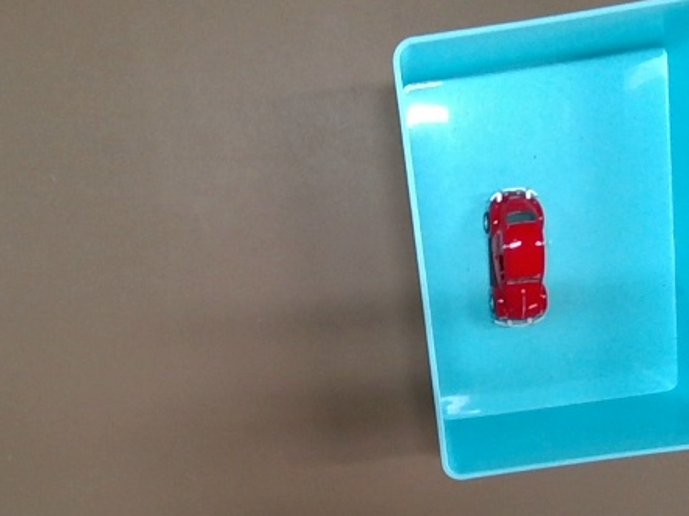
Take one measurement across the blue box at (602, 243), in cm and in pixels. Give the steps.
True size ~ 32.0 cm
Edge pixels: (574, 15), (628, 454)
Size in pixels = sqrt((628 - 574)**2 + (454 - 15)**2) = 442 px
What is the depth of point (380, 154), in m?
0.506
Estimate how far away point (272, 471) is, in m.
0.568
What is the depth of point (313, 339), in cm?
54.1
